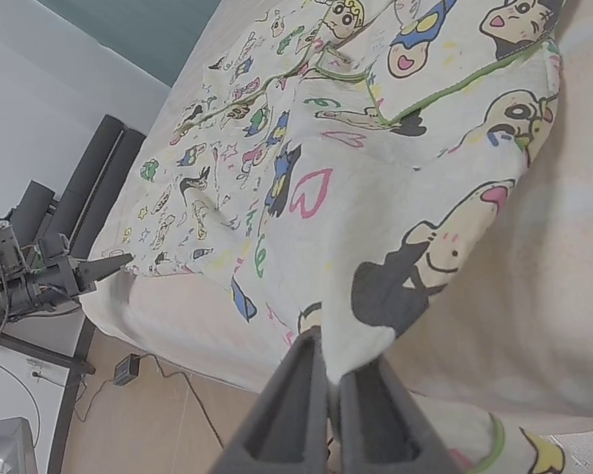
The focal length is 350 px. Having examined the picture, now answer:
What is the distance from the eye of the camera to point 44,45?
5.970 ft

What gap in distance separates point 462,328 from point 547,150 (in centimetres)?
7.8

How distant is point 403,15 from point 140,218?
48.5 cm

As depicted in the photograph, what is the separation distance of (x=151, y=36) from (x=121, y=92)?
18.65 inches

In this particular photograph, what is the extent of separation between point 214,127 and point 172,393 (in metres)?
1.057

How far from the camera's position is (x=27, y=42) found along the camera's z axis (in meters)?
1.742

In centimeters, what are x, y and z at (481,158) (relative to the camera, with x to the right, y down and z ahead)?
(6.0, -2.3, 10.1)

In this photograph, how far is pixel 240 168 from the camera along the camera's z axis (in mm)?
326

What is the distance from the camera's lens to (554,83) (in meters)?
0.111

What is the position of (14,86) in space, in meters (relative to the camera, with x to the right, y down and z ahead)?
(-1.871, -0.852, 1.768)

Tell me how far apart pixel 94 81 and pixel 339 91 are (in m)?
2.566

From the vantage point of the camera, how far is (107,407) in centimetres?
157.0

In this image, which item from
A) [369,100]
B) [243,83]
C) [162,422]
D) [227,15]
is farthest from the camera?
[162,422]

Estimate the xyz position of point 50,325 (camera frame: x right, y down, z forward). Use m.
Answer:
(-1.570, 0.637, 2.035)

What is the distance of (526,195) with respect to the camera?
11.8cm

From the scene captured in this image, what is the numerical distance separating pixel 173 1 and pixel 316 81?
212.0 centimetres

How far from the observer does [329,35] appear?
0.267 meters

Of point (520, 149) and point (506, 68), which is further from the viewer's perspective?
point (506, 68)

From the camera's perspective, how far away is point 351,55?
0.253 meters

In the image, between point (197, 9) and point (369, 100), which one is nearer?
point (369, 100)

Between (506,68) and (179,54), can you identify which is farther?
(179,54)

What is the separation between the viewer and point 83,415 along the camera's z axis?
5.895ft

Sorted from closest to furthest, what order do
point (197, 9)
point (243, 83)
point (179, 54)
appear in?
1. point (243, 83)
2. point (197, 9)
3. point (179, 54)
